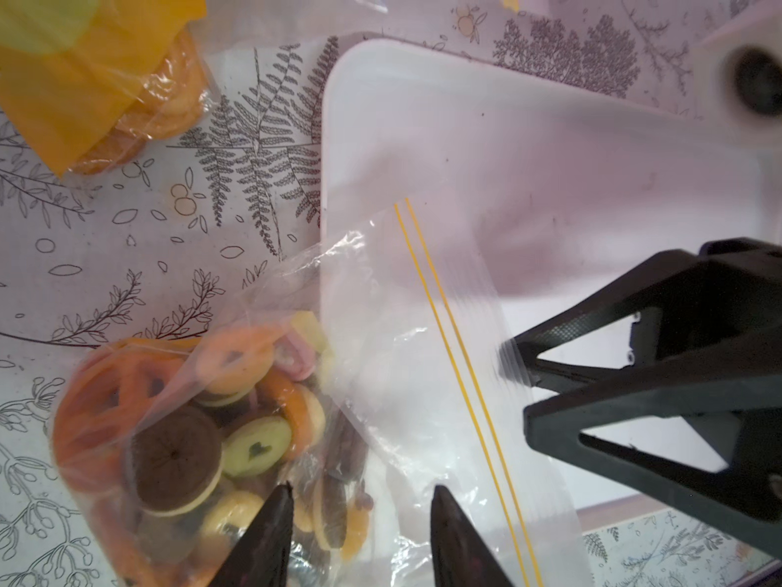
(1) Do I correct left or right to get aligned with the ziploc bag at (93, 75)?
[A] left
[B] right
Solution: [A]
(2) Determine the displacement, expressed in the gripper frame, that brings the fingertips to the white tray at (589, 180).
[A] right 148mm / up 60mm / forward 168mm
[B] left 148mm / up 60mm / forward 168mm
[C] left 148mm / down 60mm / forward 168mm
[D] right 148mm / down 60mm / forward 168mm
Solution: [A]
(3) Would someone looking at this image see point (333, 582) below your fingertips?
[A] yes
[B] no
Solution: [A]
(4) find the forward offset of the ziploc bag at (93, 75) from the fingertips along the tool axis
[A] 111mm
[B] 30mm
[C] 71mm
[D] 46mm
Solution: [C]
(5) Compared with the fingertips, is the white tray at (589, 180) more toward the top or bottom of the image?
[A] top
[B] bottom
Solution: [A]
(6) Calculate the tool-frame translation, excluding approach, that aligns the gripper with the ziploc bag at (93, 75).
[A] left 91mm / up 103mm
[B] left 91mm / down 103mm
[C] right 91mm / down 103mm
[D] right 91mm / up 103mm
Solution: [A]
